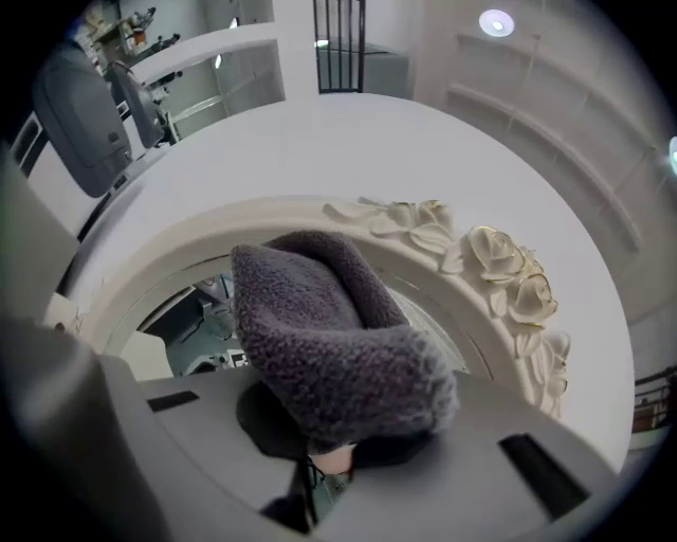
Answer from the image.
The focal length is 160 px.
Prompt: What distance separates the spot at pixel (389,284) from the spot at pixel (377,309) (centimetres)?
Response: Roughly 8.8 centimeters.

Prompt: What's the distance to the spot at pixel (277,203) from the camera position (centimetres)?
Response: 14.5 centimeters.

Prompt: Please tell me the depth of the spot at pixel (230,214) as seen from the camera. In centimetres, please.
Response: Maybe 14.0 centimeters.

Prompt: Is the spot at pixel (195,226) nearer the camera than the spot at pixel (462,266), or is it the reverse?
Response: I'd say the spot at pixel (462,266).

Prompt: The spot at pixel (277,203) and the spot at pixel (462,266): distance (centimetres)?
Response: 17.2 centimeters

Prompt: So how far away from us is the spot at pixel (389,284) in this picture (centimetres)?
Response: I'd say 15.7 centimeters.

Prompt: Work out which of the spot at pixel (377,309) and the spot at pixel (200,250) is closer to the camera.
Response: The spot at pixel (377,309), by the look of it.

